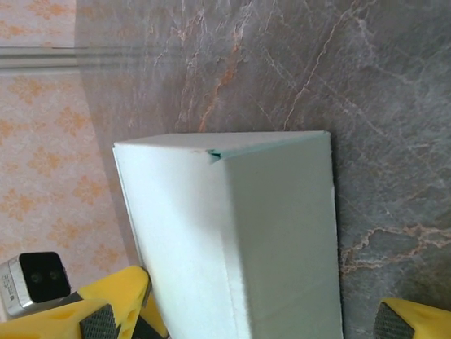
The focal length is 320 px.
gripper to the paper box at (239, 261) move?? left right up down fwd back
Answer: 0.0 in to the left / 0.5 in up / 0.3 in forward
